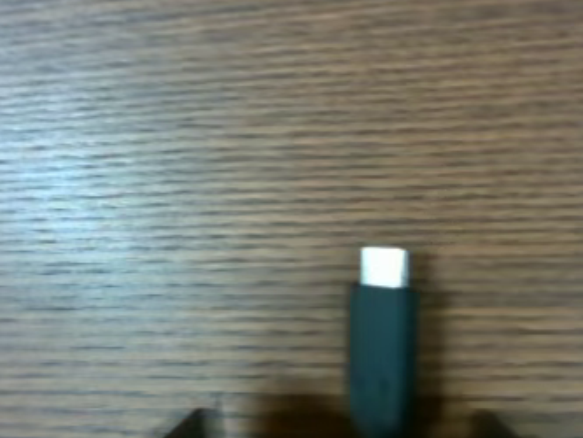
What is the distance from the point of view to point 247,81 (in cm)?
10.8

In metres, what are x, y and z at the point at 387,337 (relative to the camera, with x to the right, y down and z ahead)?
(0.016, 0.019, 0.089)

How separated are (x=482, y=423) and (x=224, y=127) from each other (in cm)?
6.8

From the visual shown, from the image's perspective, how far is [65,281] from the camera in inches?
4.56

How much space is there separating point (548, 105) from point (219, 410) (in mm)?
81

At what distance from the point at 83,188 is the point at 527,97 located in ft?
0.280

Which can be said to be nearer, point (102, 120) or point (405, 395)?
point (405, 395)

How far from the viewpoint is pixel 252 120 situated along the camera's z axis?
107 mm

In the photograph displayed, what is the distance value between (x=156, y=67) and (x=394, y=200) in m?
0.053

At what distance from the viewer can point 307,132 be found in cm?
10.5

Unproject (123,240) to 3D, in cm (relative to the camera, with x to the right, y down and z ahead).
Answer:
(-3.2, 0.4, 11.3)

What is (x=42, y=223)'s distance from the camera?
0.118 m

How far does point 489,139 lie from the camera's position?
0.316 ft

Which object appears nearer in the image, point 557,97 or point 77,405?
point 557,97

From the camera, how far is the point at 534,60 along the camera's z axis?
95 millimetres

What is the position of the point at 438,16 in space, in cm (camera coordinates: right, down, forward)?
(2.6, -3.6, 10.0)

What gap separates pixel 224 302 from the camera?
108mm

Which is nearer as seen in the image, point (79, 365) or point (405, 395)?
point (405, 395)

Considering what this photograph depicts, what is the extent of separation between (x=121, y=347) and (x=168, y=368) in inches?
0.41

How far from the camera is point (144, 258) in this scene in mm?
112

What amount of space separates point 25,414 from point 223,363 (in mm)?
43
